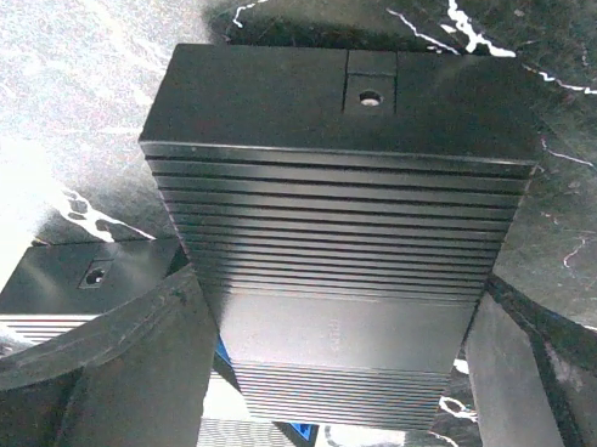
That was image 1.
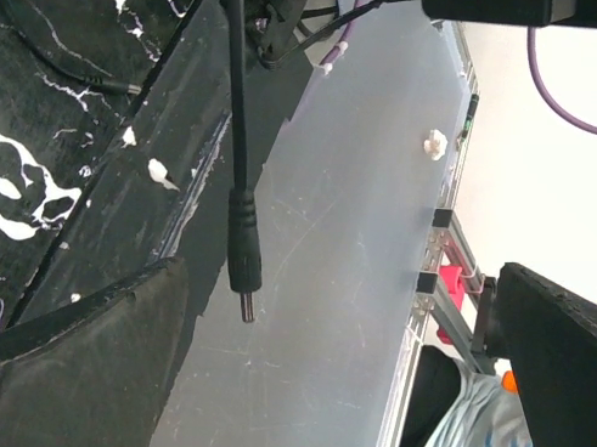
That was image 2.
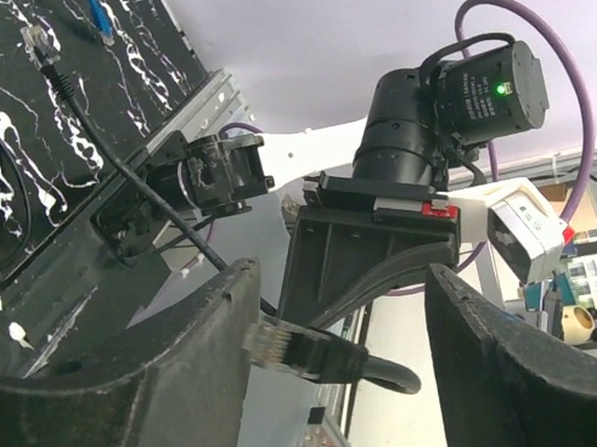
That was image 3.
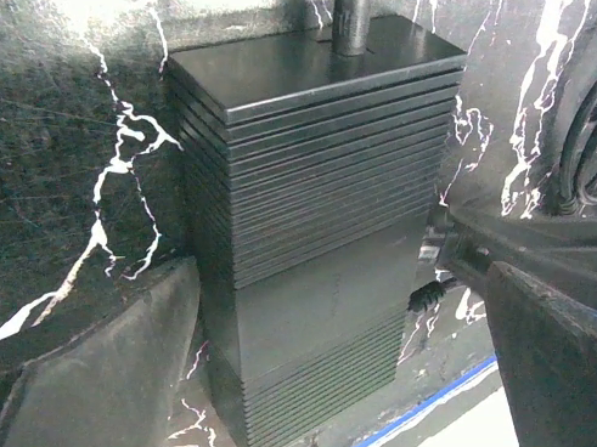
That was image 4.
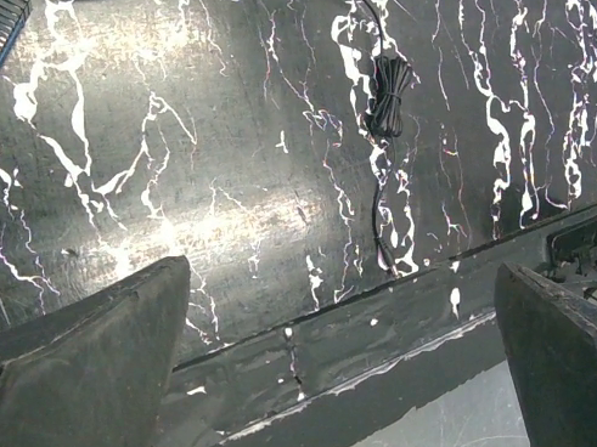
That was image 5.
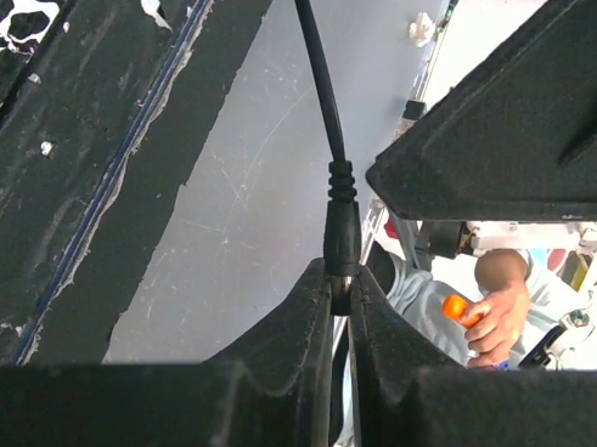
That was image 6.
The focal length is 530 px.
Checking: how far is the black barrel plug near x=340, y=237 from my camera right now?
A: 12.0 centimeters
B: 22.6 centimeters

A: 12.0 centimeters

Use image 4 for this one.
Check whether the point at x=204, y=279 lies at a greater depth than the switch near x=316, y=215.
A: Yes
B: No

A: Yes

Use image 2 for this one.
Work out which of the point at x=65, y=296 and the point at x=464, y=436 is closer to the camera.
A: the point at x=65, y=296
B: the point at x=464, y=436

A: the point at x=65, y=296

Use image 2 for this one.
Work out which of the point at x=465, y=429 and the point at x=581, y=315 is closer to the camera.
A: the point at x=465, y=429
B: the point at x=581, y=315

B: the point at x=581, y=315

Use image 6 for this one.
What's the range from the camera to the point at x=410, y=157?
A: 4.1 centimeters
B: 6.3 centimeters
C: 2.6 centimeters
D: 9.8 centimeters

D: 9.8 centimeters

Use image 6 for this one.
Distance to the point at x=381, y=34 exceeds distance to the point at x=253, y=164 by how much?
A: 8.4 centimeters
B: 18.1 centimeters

B: 18.1 centimeters

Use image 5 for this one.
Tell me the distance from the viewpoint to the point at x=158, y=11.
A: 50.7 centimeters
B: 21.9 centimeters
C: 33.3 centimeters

C: 33.3 centimeters

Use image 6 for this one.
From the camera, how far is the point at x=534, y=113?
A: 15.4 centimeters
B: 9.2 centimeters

B: 9.2 centimeters

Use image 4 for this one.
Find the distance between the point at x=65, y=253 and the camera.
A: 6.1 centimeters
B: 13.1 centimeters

B: 13.1 centimeters

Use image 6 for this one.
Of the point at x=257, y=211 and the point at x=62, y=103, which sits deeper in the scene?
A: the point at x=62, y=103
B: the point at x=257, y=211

B: the point at x=257, y=211

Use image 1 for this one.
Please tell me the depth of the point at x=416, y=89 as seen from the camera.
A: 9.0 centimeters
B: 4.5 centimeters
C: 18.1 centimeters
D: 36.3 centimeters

A: 9.0 centimeters

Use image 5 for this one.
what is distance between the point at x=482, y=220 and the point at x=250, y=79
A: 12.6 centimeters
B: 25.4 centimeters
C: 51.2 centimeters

B: 25.4 centimeters

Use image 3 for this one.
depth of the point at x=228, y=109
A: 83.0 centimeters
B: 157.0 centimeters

A: 83.0 centimeters

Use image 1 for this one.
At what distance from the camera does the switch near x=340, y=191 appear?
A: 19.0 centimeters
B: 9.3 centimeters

B: 9.3 centimeters

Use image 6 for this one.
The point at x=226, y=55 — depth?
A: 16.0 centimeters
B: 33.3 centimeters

B: 33.3 centimeters

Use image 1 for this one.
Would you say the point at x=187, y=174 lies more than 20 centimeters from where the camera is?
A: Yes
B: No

B: No

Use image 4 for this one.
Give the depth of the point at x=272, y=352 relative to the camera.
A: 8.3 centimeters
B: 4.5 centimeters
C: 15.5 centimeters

C: 15.5 centimeters

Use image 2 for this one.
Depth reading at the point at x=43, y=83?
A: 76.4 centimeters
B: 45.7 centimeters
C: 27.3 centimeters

C: 27.3 centimeters

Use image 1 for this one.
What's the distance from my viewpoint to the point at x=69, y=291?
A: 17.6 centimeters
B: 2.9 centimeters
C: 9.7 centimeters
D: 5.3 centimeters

A: 17.6 centimeters

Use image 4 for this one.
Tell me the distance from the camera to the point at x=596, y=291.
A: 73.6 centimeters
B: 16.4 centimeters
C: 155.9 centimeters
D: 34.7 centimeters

B: 16.4 centimeters

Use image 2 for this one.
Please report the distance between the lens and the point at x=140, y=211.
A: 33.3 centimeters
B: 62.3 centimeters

A: 33.3 centimeters

